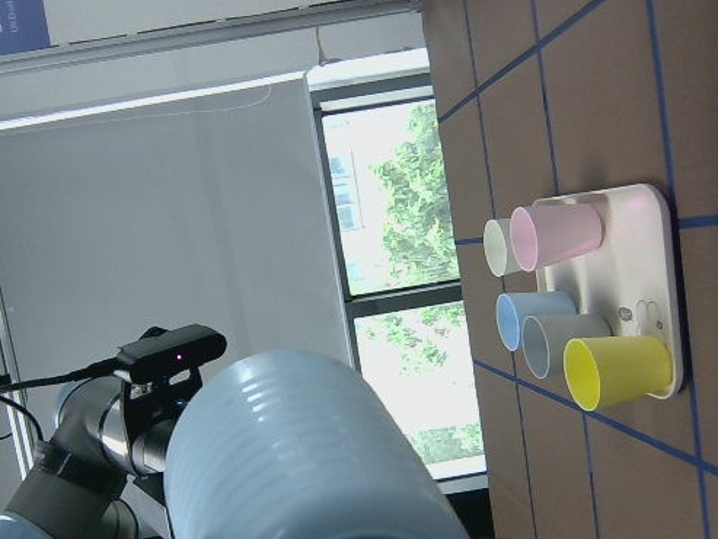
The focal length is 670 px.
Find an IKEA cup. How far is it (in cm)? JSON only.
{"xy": [514, 306], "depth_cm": 88.9}
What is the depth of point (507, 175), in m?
1.031
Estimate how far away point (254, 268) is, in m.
2.334
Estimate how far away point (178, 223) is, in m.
2.304
